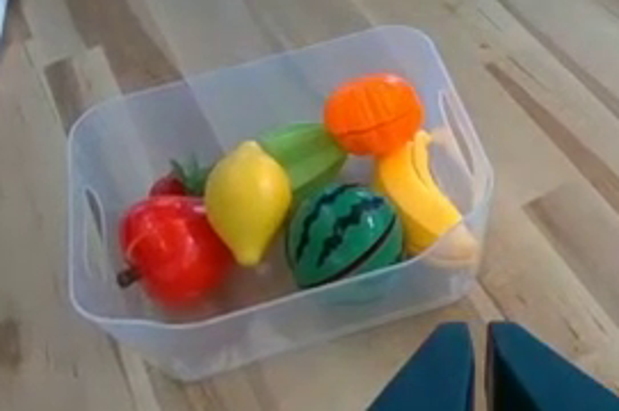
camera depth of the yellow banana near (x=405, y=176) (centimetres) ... 39.5
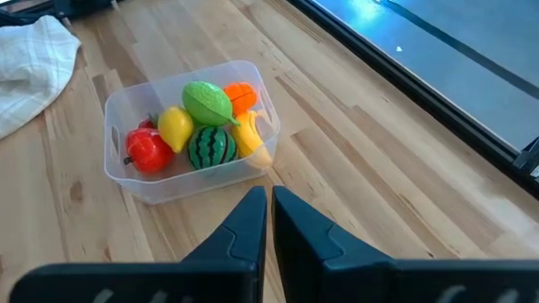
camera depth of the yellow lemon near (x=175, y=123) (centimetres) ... 37.4
